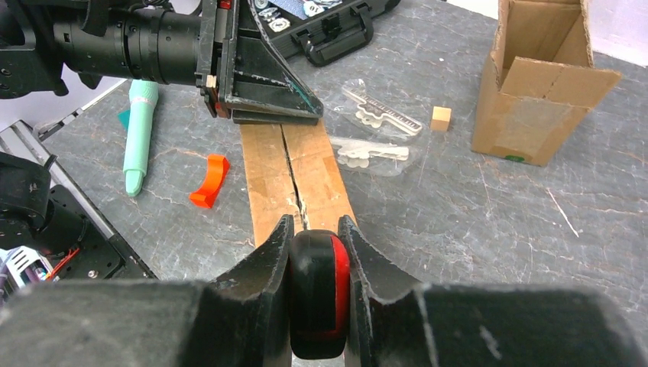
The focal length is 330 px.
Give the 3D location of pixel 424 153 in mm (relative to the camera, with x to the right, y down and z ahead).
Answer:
(147, -45, 474)

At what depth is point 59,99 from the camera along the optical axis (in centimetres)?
63.5

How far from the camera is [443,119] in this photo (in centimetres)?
47.0

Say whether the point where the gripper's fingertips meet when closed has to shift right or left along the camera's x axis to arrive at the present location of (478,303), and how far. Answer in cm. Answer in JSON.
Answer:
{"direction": "right", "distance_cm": 1.8}

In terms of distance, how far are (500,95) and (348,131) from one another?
0.214m

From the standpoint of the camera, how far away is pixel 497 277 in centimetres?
37.9

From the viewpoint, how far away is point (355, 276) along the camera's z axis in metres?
0.085

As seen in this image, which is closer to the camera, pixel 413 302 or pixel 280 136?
pixel 413 302

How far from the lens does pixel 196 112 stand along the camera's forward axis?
0.568m

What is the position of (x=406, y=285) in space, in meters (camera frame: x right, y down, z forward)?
(0.019, 0.023, 0.075)

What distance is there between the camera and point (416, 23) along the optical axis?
2.037 ft

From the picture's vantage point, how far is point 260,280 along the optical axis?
7.9 centimetres

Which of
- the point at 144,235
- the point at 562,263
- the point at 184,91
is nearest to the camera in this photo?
the point at 562,263

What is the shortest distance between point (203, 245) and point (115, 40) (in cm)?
27.2

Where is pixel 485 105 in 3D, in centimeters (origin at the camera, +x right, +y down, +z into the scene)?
(21.0, -10.2, 42.2)

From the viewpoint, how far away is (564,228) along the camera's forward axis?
399mm

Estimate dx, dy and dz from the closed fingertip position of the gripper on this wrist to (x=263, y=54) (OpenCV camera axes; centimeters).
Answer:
(-4.7, -12.4, 12.2)

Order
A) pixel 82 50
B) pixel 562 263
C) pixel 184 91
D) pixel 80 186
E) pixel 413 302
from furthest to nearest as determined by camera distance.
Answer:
1. pixel 184 91
2. pixel 80 186
3. pixel 562 263
4. pixel 82 50
5. pixel 413 302

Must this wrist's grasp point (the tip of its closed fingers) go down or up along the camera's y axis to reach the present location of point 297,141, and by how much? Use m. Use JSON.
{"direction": "up", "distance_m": 0.055}

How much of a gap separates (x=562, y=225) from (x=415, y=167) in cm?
18.9

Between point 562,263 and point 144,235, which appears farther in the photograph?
point 144,235

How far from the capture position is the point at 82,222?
45.3cm

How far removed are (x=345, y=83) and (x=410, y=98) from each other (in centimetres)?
10.7

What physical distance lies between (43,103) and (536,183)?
84.9 centimetres

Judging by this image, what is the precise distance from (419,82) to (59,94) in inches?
18.75

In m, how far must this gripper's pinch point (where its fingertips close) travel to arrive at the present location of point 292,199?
0.122

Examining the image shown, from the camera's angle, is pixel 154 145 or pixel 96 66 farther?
pixel 154 145
